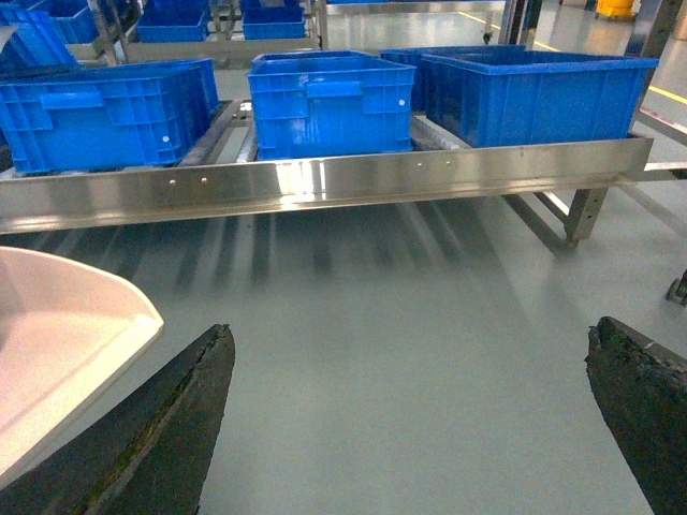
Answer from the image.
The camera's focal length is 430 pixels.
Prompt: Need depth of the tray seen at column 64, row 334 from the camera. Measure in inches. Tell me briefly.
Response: Maybe 11.0 inches.

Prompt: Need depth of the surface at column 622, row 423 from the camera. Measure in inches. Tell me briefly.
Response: Maybe 3.5 inches.

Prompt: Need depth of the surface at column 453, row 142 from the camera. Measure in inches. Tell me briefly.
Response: Maybe 34.9 inches.

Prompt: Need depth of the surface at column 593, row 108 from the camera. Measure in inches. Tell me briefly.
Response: Maybe 34.5 inches.

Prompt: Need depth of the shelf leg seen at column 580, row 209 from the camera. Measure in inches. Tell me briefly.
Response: Maybe 44.7 inches.

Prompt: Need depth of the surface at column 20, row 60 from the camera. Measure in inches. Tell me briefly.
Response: Maybe 47.3 inches.

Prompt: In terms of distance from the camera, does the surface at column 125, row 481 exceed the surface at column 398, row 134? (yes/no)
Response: no

